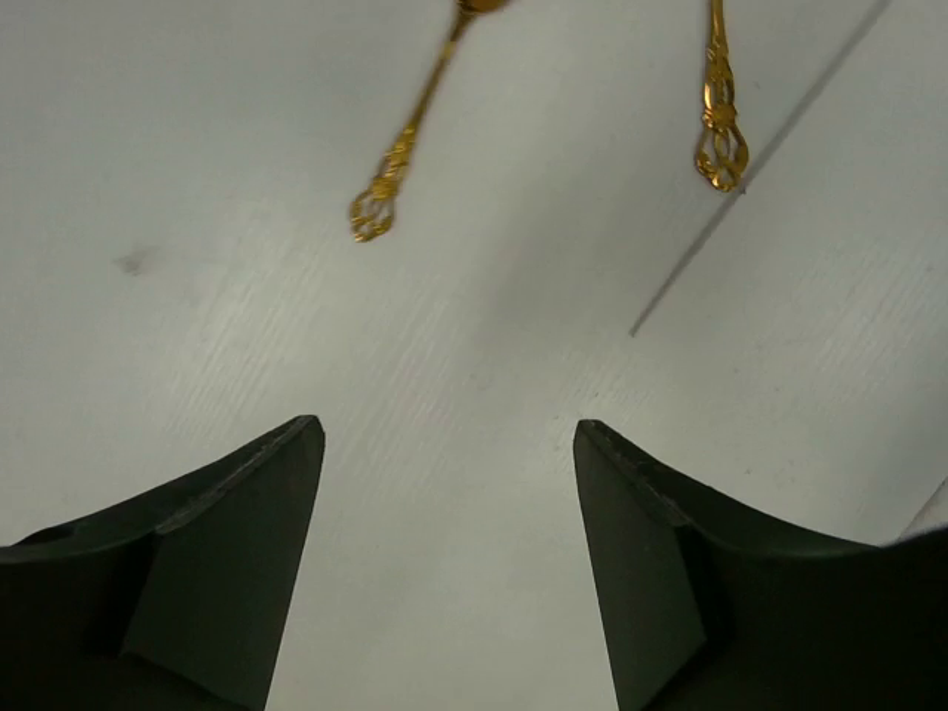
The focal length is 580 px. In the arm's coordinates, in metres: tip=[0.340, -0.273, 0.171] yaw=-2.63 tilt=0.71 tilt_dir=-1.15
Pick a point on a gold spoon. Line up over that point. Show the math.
Gold spoon: pixel (374, 208)
Where the gripper would land: (436, 345)
Gap right in the picture ~ -0.030 m
Gap up in the picture ~ 0.067 m
Picture right, in the arm's axes = (cos(yaw), sin(yaw)) = (cos(-2.63), sin(-2.63)) = (-0.872, -0.490)
Picture up, in the arm's axes = (-sin(yaw), cos(yaw)) = (0.490, -0.872)
Move = gap right * picture right + gap up * picture up = -0.030 * (-0.872, -0.490) + 0.067 * (0.490, -0.872) = (0.059, -0.044) m
Goal = tip + move = (0.340, -0.273) + (0.059, -0.044) = (0.399, -0.317) m
Length of the move = sqrt(0.059**2 + (-0.044)**2) = 0.074 m
Lined up before the move (within 0.02 m)? 0.074 >= 0.02, so no
